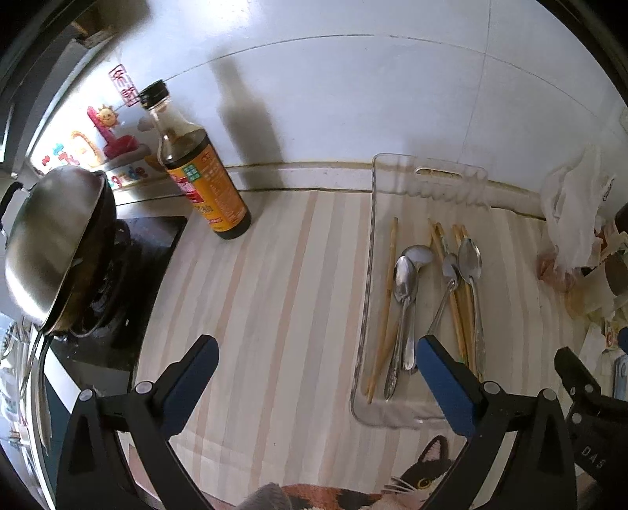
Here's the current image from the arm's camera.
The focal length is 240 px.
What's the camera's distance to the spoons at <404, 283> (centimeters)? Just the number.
26.9
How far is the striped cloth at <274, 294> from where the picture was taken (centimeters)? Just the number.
28.9
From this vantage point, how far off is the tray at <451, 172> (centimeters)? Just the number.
27.6
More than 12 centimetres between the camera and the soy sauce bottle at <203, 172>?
yes
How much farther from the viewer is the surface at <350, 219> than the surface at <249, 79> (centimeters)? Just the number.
11.6
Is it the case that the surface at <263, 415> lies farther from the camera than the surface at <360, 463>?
yes
